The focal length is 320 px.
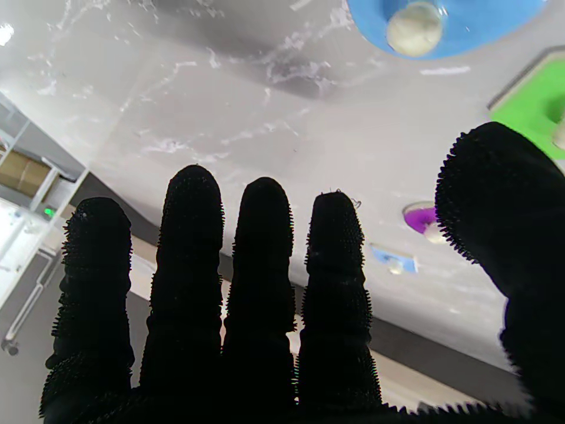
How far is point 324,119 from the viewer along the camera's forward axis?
15.5 cm

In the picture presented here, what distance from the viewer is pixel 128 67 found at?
6.72 inches

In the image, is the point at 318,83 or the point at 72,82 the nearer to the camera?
the point at 318,83

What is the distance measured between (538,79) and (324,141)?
87 mm

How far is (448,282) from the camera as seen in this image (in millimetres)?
295

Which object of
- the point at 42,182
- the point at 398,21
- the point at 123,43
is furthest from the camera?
the point at 42,182

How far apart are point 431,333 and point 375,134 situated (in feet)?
1.572

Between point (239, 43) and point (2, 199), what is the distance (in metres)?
4.909

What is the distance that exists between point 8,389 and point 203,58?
28.06 inches

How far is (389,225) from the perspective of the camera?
0.767 ft

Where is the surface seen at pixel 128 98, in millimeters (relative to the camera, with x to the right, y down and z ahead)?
(-101, -75, 201)

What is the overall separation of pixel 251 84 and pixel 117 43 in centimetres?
7.4

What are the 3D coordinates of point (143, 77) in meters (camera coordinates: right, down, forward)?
(-0.079, -0.077, 0.175)

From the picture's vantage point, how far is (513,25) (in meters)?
0.090

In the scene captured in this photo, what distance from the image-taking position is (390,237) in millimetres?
250

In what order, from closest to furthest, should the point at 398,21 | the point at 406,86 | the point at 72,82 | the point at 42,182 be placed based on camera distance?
1. the point at 398,21
2. the point at 406,86
3. the point at 72,82
4. the point at 42,182

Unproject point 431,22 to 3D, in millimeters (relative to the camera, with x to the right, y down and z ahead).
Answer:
(39, -50, 90)

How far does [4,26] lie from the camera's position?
0.175 meters

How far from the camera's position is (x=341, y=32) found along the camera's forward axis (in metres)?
0.111

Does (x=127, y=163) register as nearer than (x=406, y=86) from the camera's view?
No

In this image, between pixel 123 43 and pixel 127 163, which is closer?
pixel 123 43

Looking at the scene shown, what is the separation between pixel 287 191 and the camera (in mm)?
244

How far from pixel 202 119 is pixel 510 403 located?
2.110ft
